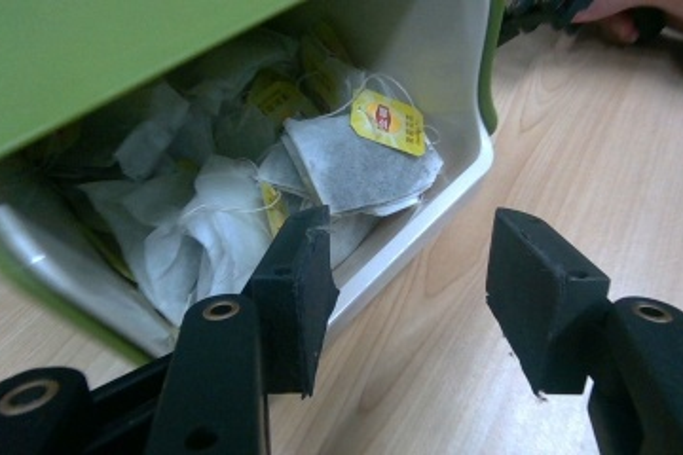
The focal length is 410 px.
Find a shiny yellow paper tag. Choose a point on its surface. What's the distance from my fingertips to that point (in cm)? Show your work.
Where the fingertips would meet: at (409, 255), depth ≈ 11.4 cm
Shiny yellow paper tag: at (386, 120), depth ≈ 16.3 cm
Forward = object depth − fingertip depth = 16.3 − 11.4 = 4.9 cm
Right of the fingertips ≈ -0.5 cm
Down from the fingertips ≈ -5.0 cm
Straight-line distance = √(forward² + right² + down²) = √(4.9² + (-0.5)² + (-5.0)²) = 7.0 cm
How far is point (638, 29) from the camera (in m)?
0.29
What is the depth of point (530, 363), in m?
0.08
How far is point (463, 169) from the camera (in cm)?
16.4
